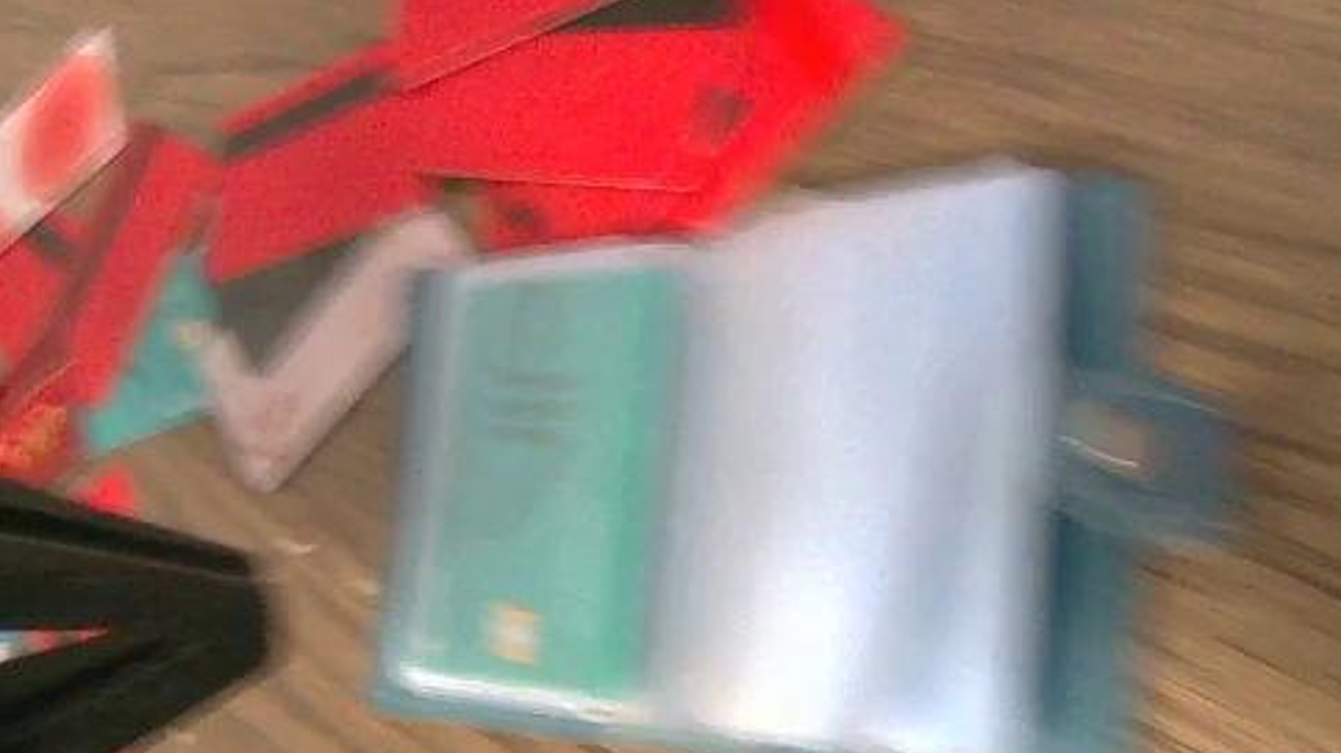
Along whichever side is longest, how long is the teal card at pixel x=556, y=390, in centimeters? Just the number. 8.2
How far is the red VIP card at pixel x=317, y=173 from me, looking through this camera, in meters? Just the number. 0.294
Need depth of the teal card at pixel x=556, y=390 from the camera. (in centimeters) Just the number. 21.8
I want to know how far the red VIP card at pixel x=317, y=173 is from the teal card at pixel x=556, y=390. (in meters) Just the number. 0.123
